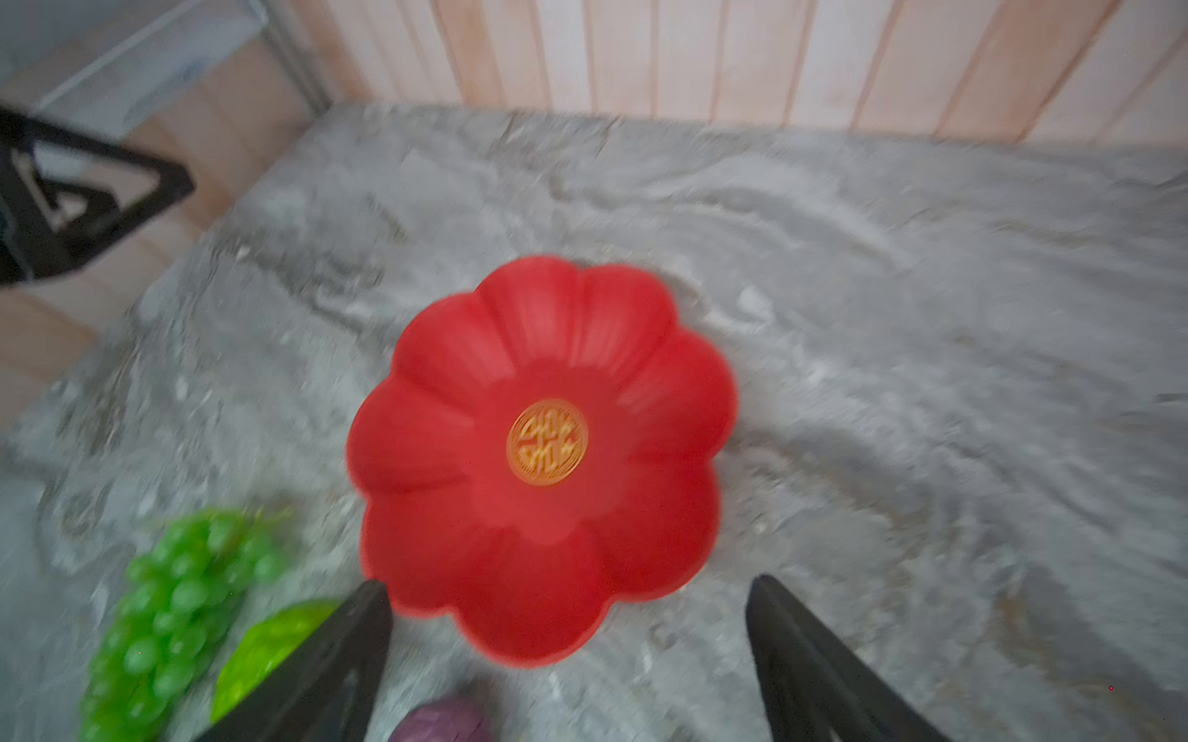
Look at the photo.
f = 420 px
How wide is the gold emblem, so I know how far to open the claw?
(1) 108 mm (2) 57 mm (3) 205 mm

2

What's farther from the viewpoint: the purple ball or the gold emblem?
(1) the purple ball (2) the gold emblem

2

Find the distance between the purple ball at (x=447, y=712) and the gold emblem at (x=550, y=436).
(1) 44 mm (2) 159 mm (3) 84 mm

2

